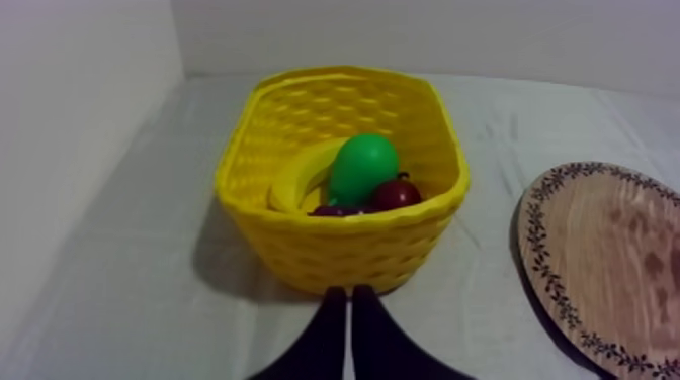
the move from the green pear @ (x=362, y=167) to the yellow basket @ (x=335, y=244) in camera left/right, up/down, forward/back?
left 24 mm, down 55 mm, back 115 mm
To get the banana to the yellow basket @ (x=335, y=244), which way does it have to go in the frame: down or up?
down
Look at the banana. Is the yellow basket @ (x=335, y=244) closer to the camera than that, or farther?
closer
Looking at this image, is the yellow basket @ (x=335, y=244) narrow enough for a gripper whose fingers open to 92 mm?
no
